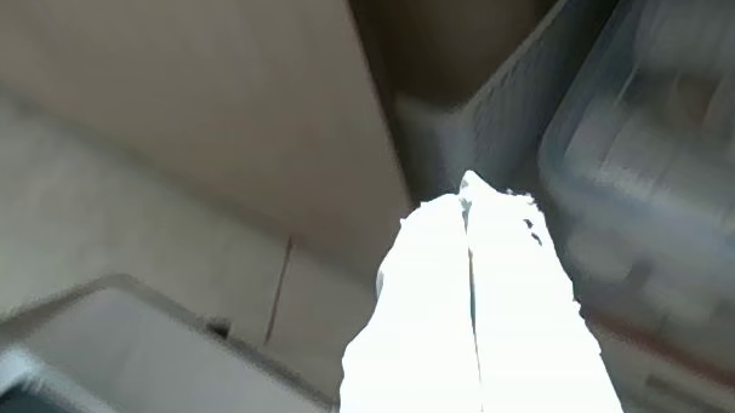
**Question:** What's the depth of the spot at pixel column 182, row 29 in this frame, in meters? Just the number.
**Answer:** 0.530

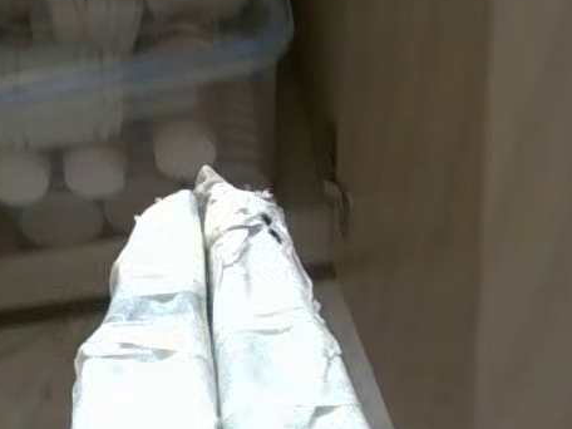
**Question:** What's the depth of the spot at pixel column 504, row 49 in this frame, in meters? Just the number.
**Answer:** 0.339

